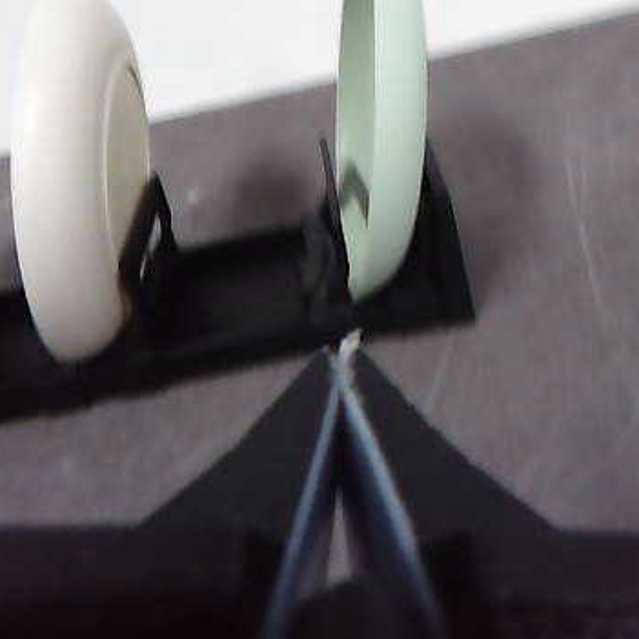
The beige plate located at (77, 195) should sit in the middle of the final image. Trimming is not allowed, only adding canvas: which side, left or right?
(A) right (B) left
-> (B) left
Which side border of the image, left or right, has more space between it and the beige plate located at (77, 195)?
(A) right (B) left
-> (A) right
